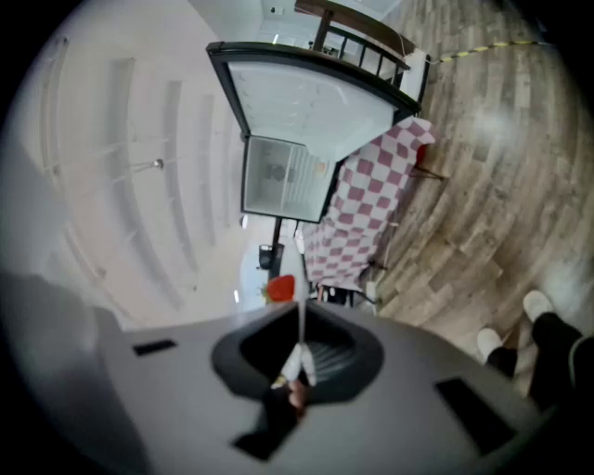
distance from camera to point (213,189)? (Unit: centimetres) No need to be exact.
The camera is 361 centimetres from point (213,189).

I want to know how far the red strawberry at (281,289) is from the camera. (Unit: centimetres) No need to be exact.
15 centimetres from the camera.

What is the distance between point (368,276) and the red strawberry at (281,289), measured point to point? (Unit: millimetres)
Around 1486 millimetres, point to point.

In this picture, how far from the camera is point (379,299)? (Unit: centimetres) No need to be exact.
Around 116 centimetres.

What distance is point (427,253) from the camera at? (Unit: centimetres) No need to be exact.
Depth: 79 centimetres.

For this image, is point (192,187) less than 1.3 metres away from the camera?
Nope

